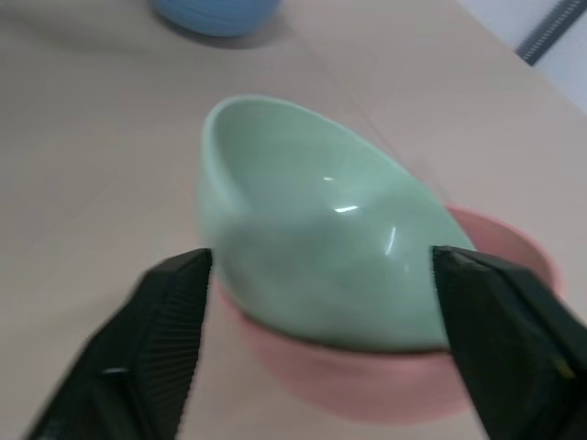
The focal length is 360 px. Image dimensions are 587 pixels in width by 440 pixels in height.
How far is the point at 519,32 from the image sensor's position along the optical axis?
0.686 meters

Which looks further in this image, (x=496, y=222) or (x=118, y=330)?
(x=496, y=222)

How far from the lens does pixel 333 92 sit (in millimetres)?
328

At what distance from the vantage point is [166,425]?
6.6 centimetres

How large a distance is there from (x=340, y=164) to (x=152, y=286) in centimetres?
14.8

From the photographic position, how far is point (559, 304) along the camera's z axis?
0.210 ft

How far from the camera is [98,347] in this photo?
6.0cm

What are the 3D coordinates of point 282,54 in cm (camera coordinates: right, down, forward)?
(-0.5, -15.1, 32.8)

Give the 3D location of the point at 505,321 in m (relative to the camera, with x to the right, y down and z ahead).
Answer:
(0.039, 0.018, 0.065)

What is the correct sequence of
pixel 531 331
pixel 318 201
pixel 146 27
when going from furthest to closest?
pixel 146 27, pixel 318 201, pixel 531 331

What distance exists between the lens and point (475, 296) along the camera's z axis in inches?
2.94

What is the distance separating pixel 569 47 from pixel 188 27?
28.07 inches

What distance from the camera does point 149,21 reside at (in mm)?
283

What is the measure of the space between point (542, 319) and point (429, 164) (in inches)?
11.05

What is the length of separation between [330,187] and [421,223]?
0.173ft

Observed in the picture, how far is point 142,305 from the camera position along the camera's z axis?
2.62 inches

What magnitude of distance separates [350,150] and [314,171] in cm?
2.5

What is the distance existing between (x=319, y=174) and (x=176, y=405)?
0.148 meters

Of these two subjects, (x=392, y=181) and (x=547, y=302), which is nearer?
(x=547, y=302)

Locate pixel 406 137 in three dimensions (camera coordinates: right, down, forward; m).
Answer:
(0.109, -0.076, 0.332)

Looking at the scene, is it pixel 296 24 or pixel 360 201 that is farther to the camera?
pixel 296 24

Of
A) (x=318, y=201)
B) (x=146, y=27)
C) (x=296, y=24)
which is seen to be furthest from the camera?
(x=296, y=24)

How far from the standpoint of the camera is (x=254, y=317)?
0.101 metres
